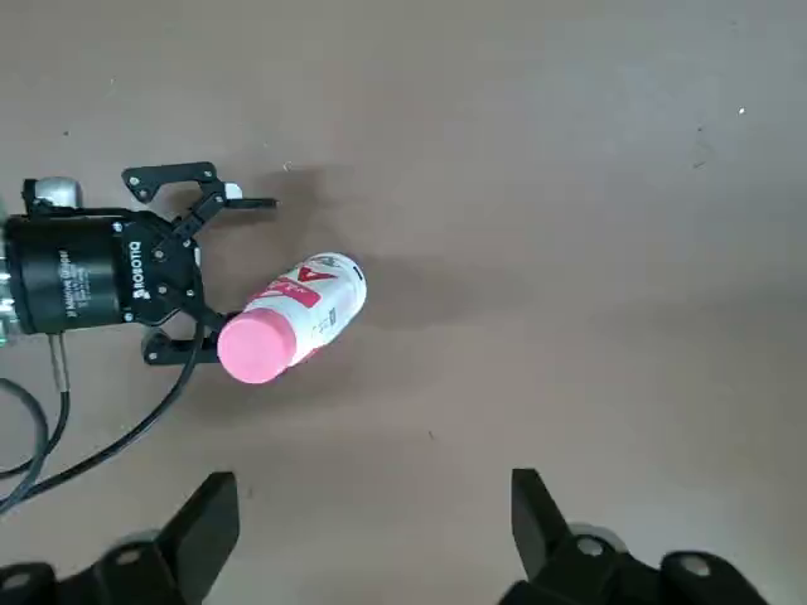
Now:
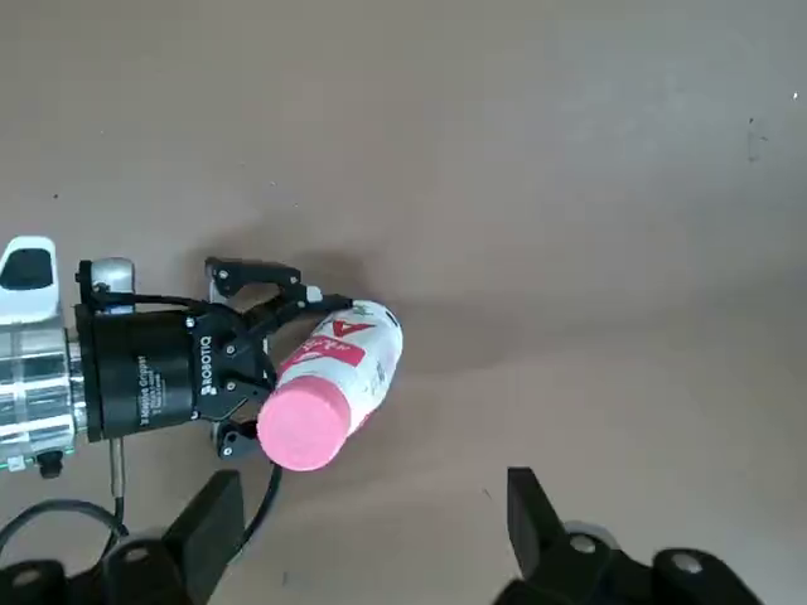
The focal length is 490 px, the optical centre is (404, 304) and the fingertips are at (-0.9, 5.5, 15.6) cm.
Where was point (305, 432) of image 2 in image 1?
[255, 353]
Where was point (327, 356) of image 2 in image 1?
[286, 295]
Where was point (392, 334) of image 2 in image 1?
[354, 286]
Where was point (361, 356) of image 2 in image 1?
[316, 300]
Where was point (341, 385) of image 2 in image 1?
[292, 321]
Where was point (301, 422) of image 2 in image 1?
[254, 346]
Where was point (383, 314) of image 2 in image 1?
[351, 268]
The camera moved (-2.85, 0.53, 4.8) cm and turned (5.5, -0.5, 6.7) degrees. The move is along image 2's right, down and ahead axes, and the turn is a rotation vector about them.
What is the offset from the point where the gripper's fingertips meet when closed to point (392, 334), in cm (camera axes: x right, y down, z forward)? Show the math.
Match in image 1: (354, 286)
Lens distortion: small
With the camera's turn undone = (354, 286) rotated by (-5.5, 0.5, -6.7) degrees = (359, 339)
Disparity in x = 359 - 392 = -33 px
Pixels from centre = 359 - 404 = -45 px
Depth = (focal length × move right - pixels from centre × move ahead) / disparity = (490 × (-2.85) - (-45) × 4.8) / (-33) = (-1396.5 - (-216)) / (-33) = -1180.5 / (-33) = 35.8 cm
Right of the camera = (x - centre x) × depth / focal length = (392 - 404) × 35.8 / 490 = -0.9 cm
Down from the camera = (y - centre y) × depth / focal length = (334 - 304) × 35.8 / 490 = 2.2 cm
Offset = (right, down, depth) - fingertips = (-0.9, 2.2, 35.8) - (-0.9, 5.5, 15.6) = (0.0, -3.3, 20.2) cm
Between the fingers? no
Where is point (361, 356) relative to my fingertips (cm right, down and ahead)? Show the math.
Match in image 1: (316, 300)
Lens distortion: small
With the camera's turn undone = (316, 300) rotated by (-5.5, 0.5, -6.7) degrees = (323, 357)
Disparity in x = 323 - 361 = -38 px
Pixels from centre = 323 - 404 = -81 px
Depth = (focal length × move right - pixels from centre × move ahead) / disparity = (490 × (-2.85) - (-81) × 4.8) / (-38) = (-1396.5 - (-388.8)) / (-38) = -1007.7 / (-38) = 26.5 cm
Right of the camera = (x - centre x) × depth / focal length = (361 - 404) × 26.5 / 490 = -2.3 cm
Down from the camera = (y - centre y) × depth / focal length = (356 - 304) × 26.5 / 490 = 2.8 cm
Offset = (right, down, depth) - fingertips = (-2.3, 2.8, 26.5) - (-0.9, 5.5, 15.6) = (-1.4, -2.7, 10.9) cm
Between the fingers? no
